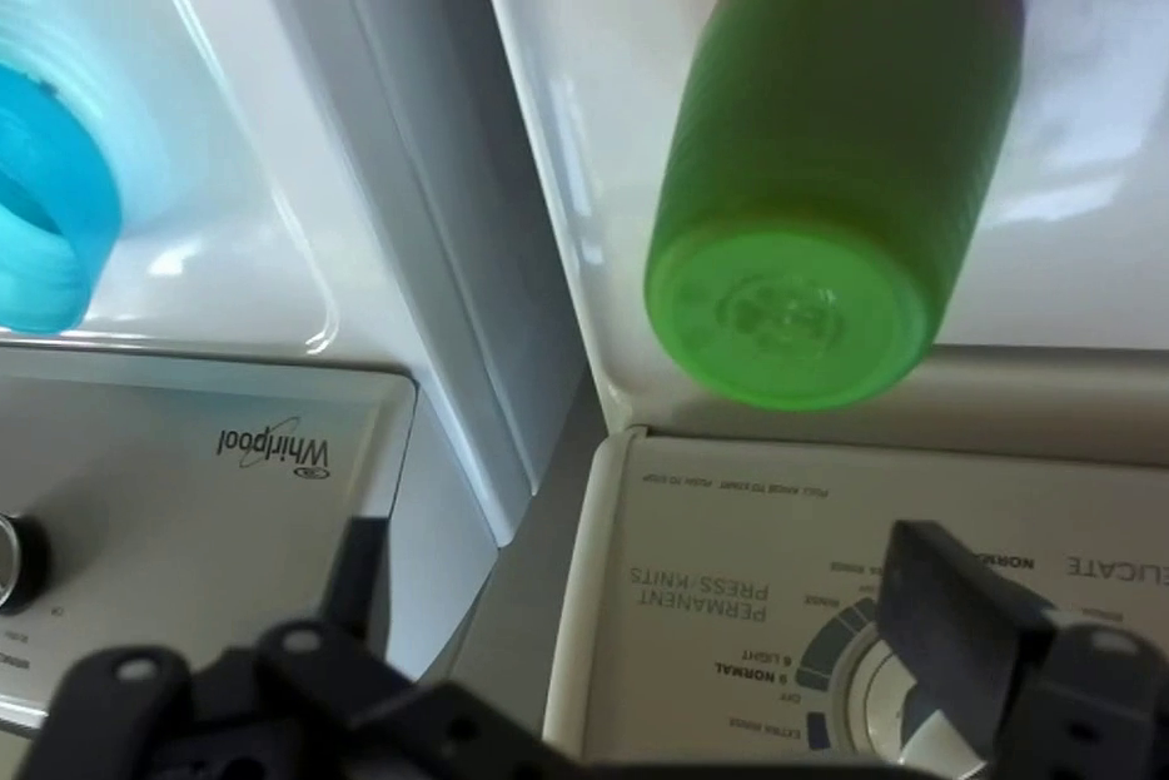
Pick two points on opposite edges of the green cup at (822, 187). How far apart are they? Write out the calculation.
Real size ≈ 6.4 cm
Edge pixels: (669, 150), (975, 224)
Size in the image = √((975 − 669)² + (224 − 150)²) = 315 px
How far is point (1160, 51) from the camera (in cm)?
21.6
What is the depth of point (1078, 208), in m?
0.25
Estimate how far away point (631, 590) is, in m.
0.33
